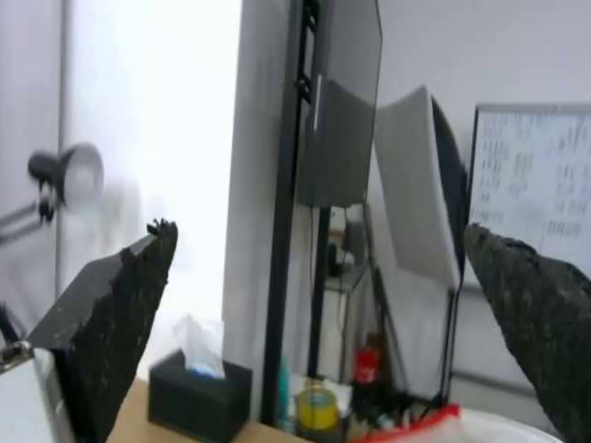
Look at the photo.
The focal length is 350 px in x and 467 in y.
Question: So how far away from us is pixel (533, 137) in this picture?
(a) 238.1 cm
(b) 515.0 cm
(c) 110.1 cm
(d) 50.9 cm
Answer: (a)

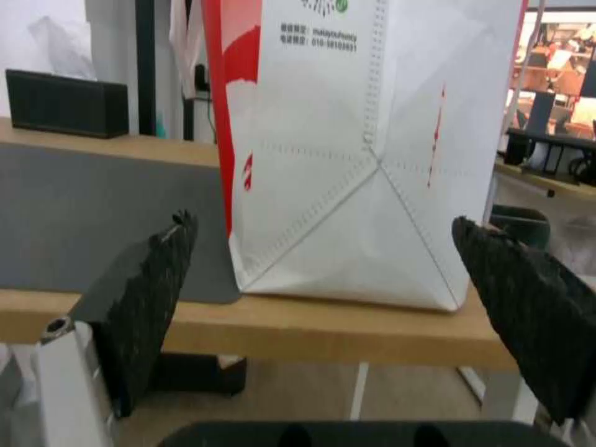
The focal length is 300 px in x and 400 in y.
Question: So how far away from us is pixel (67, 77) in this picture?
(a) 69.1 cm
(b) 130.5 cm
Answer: (a)

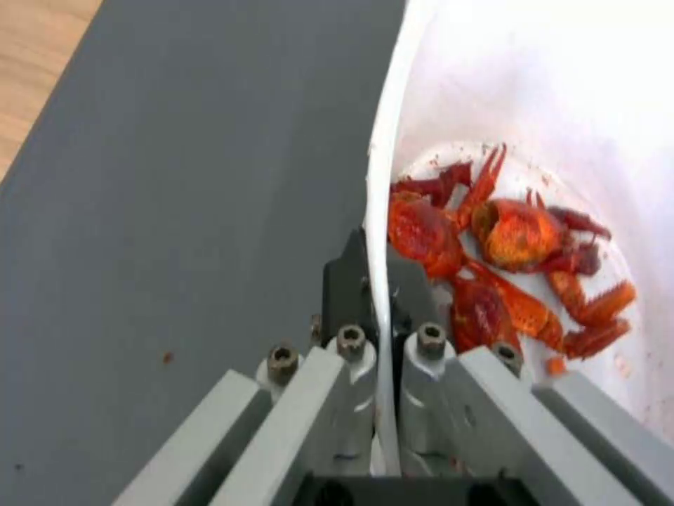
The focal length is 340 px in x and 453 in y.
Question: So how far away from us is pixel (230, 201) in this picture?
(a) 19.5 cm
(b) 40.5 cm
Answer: (a)

